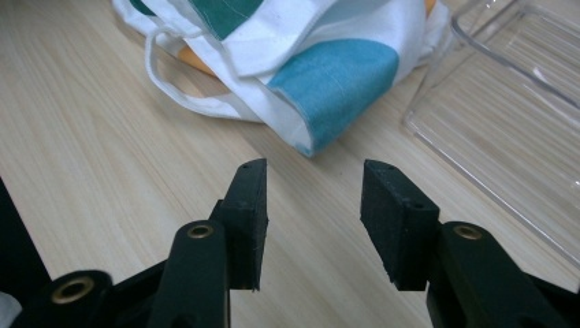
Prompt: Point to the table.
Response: (82,137)

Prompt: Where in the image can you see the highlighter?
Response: I don't see a highlighter.

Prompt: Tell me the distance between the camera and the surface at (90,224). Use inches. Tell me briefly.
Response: It's roughly 6.9 inches from the lens.

